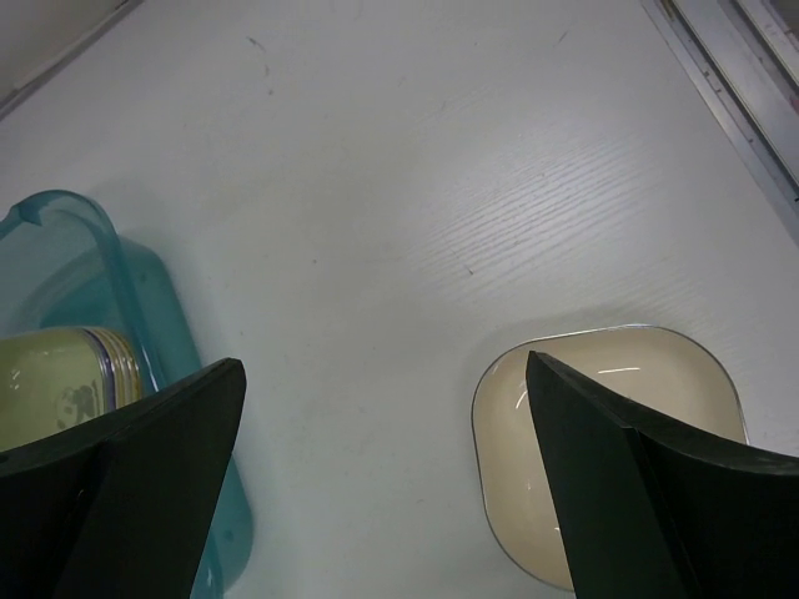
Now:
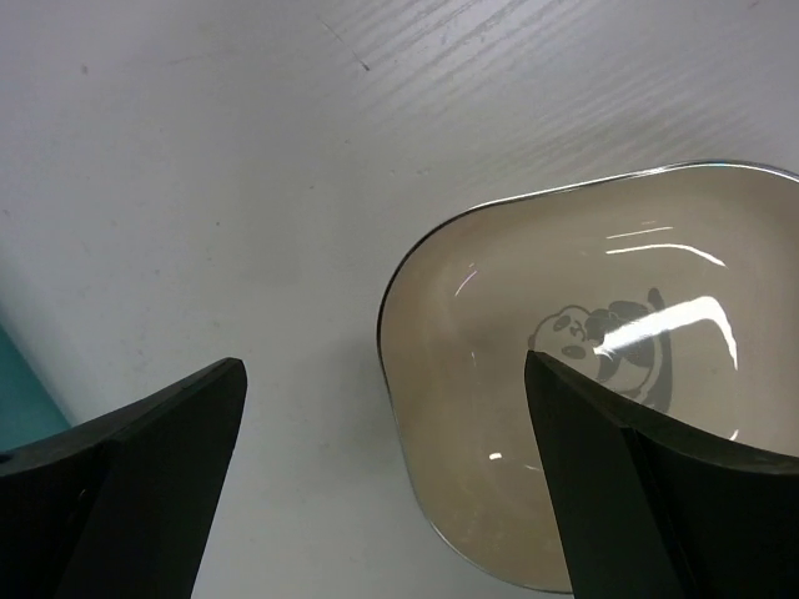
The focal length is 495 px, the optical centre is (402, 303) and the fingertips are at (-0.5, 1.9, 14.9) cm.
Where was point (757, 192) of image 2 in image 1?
[673, 344]
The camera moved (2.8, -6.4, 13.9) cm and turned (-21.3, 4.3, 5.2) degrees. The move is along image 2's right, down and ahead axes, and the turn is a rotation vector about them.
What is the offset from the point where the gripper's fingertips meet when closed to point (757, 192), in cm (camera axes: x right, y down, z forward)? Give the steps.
In image 1: (673, 344)
Lens distortion: small
Corrected for the turn = (673, 344) rotated by (21.3, -4.3, -5.2) degrees = (632, 134)
Disparity in x = 632 - 757 = -125 px
Pixels from centre = 632 - 402 = 230 px
Depth = (focal length * move right - pixels from centre * move ahead) / disparity = (495 * 2.8 - 230 * 13.9) / (-125) = (1386 - 3197) / (-125) = -1811 / (-125) = 14.5 cm
Right of the camera ~ 10.6 cm
Down from the camera ~ -3.3 cm
From the fingertips = (right, down, depth) - fingertips = (10.6, -3.3, 14.5) - (-0.5, 1.9, 14.9) = (11.1, -5.2, -0.4) cm
Between the fingers? no
